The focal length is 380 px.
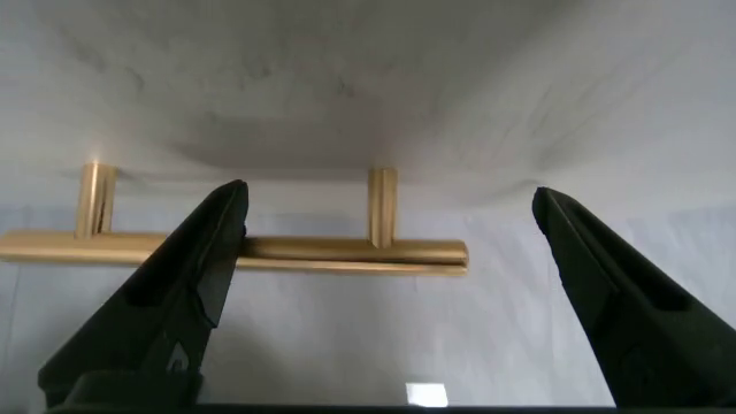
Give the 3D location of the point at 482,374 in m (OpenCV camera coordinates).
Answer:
(0.156, 0.223, 0.501)

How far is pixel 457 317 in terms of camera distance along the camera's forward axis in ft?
1.667

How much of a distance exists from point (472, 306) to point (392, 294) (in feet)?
0.354

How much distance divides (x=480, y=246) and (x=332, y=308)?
0.717 feet

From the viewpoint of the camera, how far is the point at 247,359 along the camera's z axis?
1.721ft

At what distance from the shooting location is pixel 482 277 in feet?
1.670

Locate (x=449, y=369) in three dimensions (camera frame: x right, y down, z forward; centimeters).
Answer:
(11.2, 21.8, 50.4)

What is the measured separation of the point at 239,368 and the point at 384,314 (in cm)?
21.7

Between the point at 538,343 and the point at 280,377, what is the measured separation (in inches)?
13.99

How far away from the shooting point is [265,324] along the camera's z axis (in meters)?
0.524

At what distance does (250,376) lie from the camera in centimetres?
52.4

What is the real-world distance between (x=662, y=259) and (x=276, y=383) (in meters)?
0.548

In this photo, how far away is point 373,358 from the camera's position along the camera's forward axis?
0.512m

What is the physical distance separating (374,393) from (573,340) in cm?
27.6

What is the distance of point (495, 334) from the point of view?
0.505m

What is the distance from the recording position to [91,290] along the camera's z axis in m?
0.540

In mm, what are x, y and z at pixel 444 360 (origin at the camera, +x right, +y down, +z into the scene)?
(106, 206, 506)

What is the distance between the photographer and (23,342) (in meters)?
0.539
